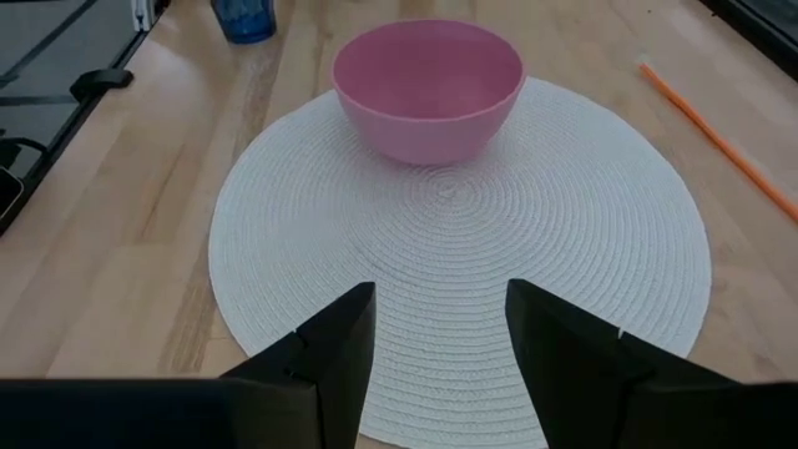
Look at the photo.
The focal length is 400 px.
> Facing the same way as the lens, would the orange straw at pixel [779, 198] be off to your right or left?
right
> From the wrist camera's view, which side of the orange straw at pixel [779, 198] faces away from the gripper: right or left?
right
